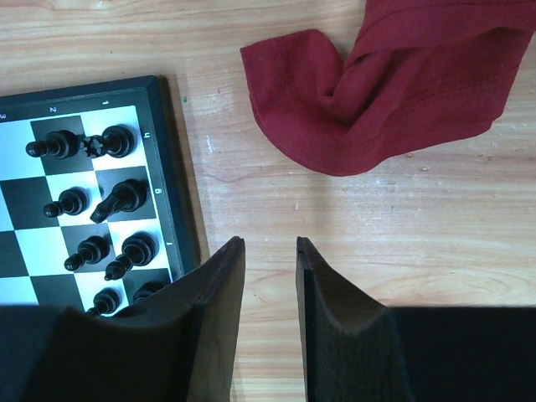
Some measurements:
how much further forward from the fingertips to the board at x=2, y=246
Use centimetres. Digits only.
4.1
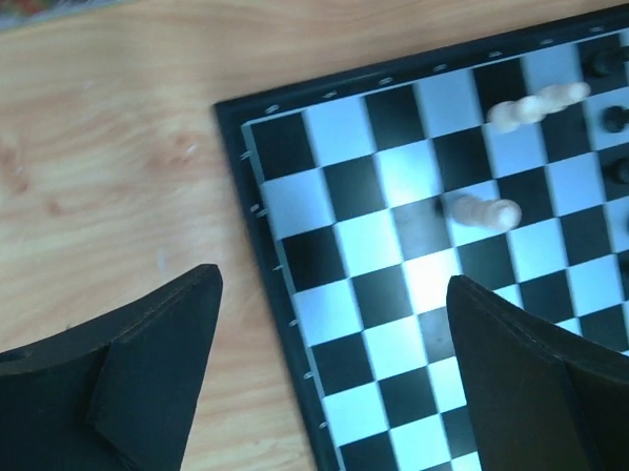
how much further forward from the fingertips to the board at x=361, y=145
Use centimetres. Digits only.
11.0
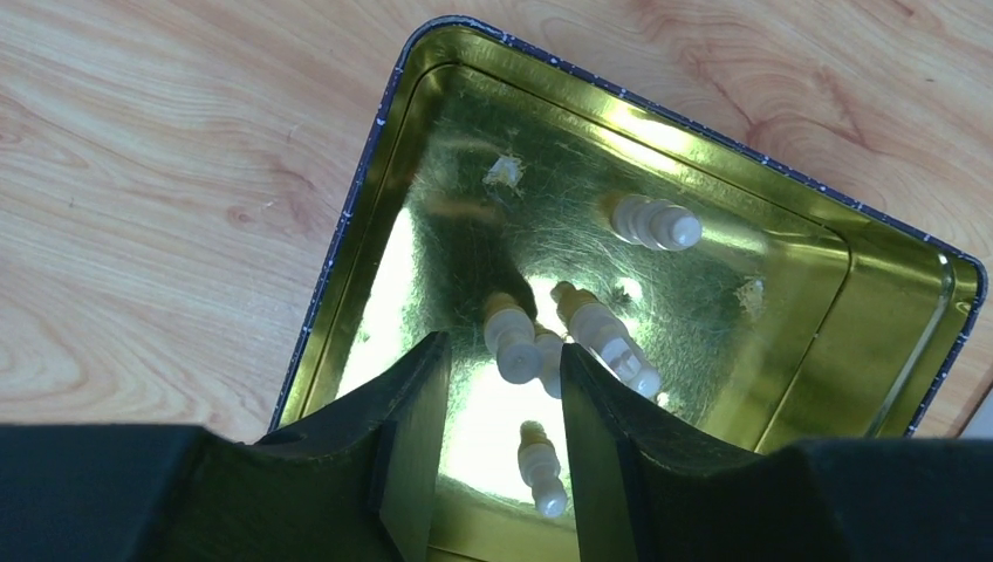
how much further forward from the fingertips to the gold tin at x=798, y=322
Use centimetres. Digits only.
3.2
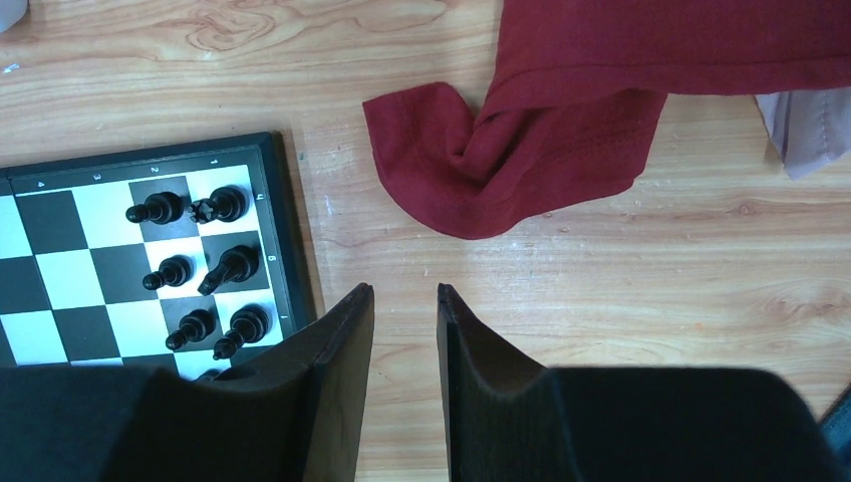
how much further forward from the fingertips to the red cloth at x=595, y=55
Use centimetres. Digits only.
6.7
